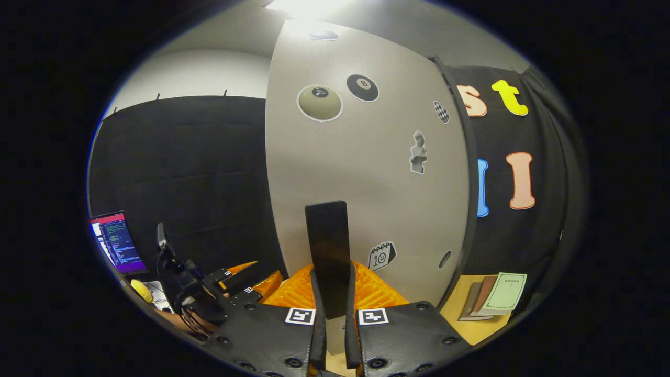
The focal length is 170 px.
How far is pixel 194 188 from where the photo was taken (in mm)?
580

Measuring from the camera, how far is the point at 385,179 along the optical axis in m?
0.17

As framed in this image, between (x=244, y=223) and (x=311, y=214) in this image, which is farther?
(x=244, y=223)

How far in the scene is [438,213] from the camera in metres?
0.21

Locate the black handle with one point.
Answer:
(328,251)

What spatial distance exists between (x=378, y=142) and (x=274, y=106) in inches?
4.35

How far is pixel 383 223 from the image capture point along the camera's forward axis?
0.566 ft

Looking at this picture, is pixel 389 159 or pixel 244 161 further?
pixel 244 161

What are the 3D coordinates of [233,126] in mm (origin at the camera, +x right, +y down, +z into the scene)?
(-548, -397, 697)

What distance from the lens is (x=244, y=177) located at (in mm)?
735

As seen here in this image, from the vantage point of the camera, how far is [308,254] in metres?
0.14

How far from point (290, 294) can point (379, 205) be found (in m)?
0.13

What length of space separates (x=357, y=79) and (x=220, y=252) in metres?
0.90

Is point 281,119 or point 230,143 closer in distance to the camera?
point 281,119

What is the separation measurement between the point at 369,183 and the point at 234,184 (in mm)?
760

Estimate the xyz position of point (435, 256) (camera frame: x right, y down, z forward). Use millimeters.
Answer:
(172, 126, 231)

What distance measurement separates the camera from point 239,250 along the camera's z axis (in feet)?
2.25

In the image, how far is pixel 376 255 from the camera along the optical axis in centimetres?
17.1
